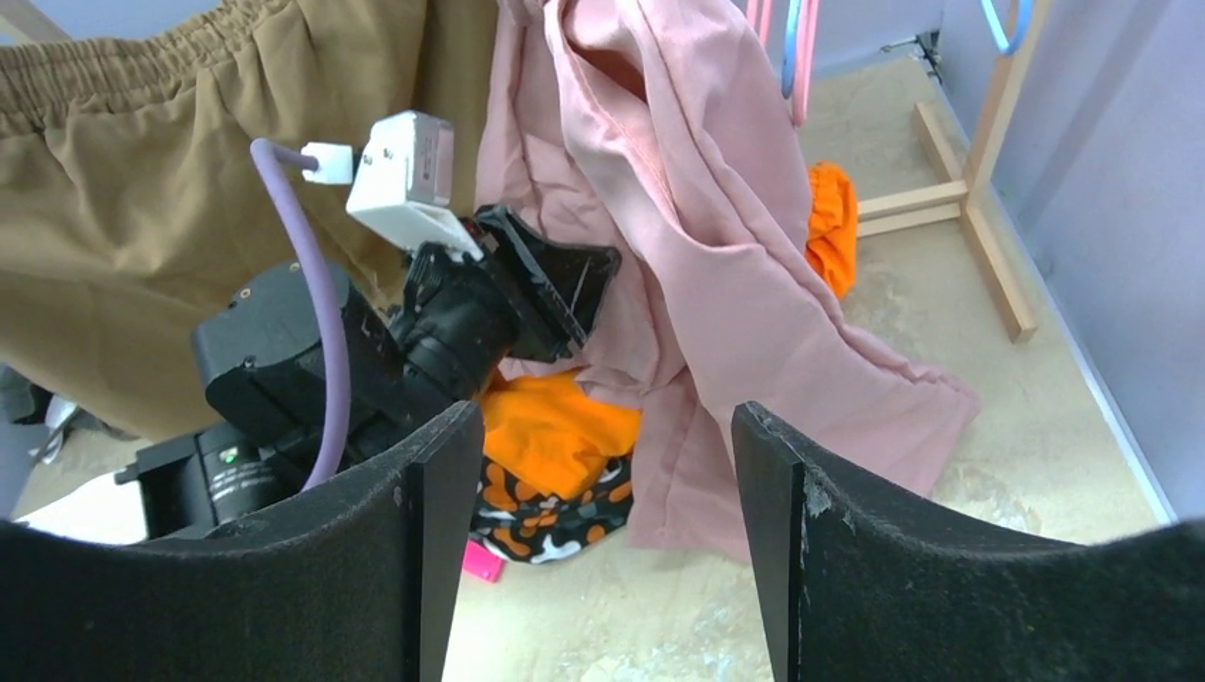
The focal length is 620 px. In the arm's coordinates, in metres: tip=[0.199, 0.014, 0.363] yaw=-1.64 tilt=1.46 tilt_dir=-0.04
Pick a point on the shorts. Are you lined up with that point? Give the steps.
Shorts: pixel (739, 242)
Spot straight below the gripper: (757, 625)
Gap right in the image ≈ 0.035 m (measured parallel to the ground, though from here the point appears left of the landing spot)
Gap up in the image ≈ 0.071 m
Image right, in the arm's axes = (cos(yaw), sin(yaw)) = (cos(-1.64), sin(-1.64)) = (-0.069, -0.998)
Image up, in the arm's axes = (-sin(yaw), cos(yaw)) = (0.998, -0.069)
Move = gap right × image right + gap up × image up = 0.035 × (-0.069, -0.998) + 0.071 × (0.998, -0.069) = (0.068, -0.040) m
Goal = tip + move = (0.199, 0.014) + (0.068, -0.040) = (0.267, -0.026) m
Distance to move = √(0.068² + (-0.040)²) = 0.079 m
Lined up (within 0.02 m)? 0.079 ≥ 0.02, so no
